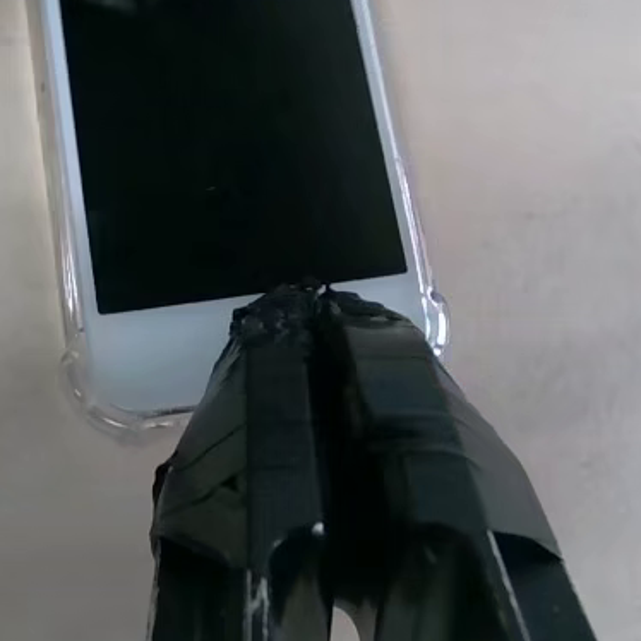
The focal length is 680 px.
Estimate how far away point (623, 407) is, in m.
0.12
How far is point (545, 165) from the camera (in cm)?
11.9
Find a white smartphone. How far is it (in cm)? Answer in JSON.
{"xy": [225, 161], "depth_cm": 10.9}
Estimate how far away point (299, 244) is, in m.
0.11
